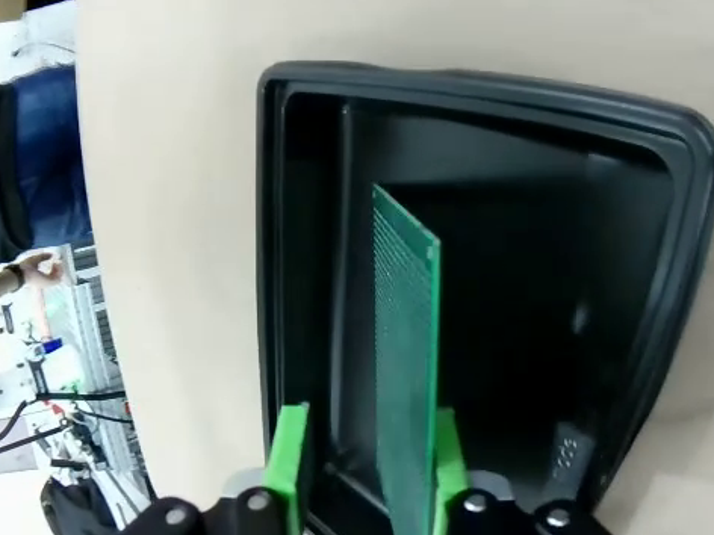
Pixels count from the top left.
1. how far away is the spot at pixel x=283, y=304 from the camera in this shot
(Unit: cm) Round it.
19cm
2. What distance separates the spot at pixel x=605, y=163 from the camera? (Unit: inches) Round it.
5in
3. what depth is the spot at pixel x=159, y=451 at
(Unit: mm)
476mm
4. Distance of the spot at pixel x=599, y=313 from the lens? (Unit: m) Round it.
0.13m
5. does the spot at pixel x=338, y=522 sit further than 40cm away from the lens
no
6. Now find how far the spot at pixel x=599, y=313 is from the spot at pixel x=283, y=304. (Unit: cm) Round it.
11cm
